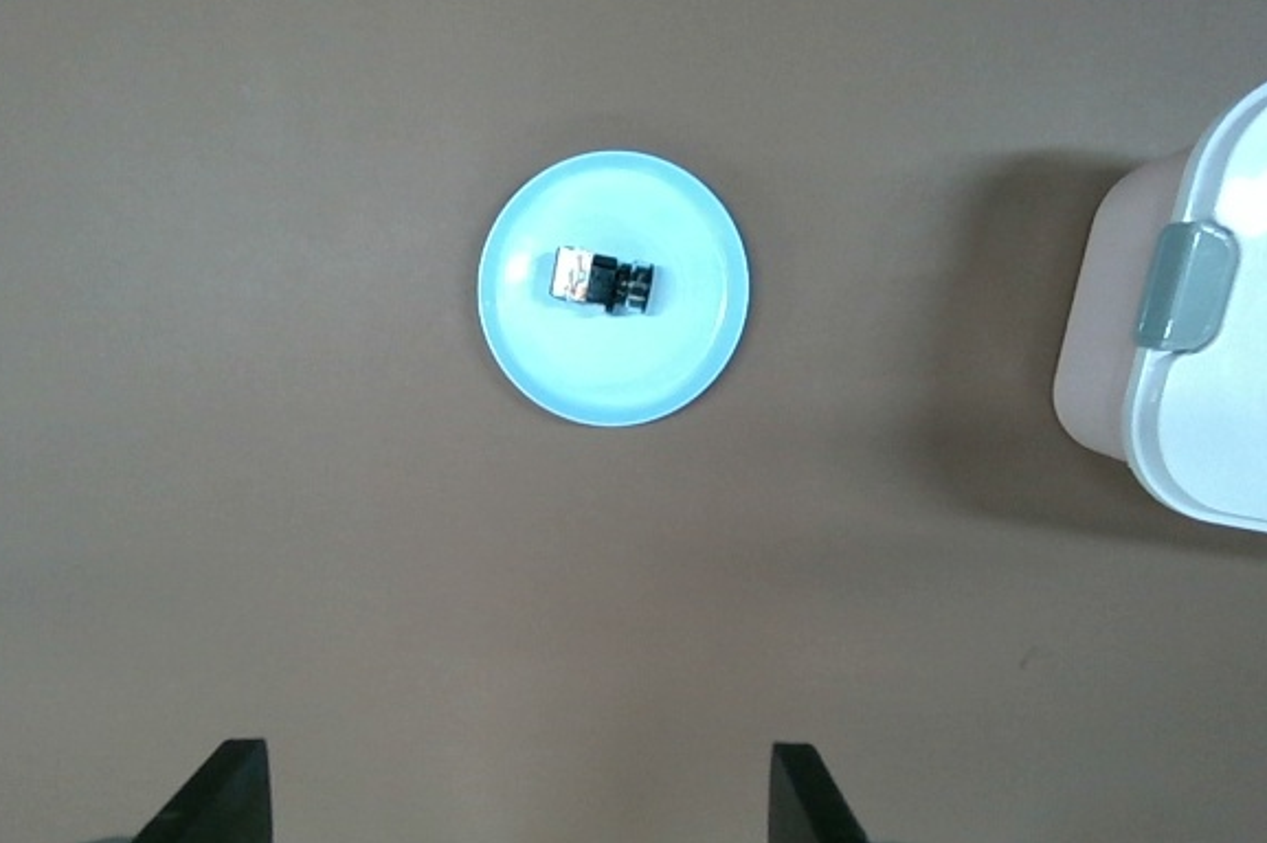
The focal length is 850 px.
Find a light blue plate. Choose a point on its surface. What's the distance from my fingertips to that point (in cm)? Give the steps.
Where the fingertips would meet: pixel (520, 790), depth ~ 16.4 cm
Light blue plate: pixel (602, 369), depth ~ 60.7 cm
Ahead = object depth - fingertip depth = 60.7 - 16.4 = 44.3 cm
Right of the fingertips ~ 3.1 cm
Down from the fingertips ~ -13.2 cm
Total distance = sqrt(ahead**2 + right**2 + down**2) = sqrt(44.3**2 + 3.1**2 + (-13.2)**2) = 46.3 cm
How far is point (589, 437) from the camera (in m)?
0.62
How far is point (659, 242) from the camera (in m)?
0.59
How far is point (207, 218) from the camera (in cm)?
60.3
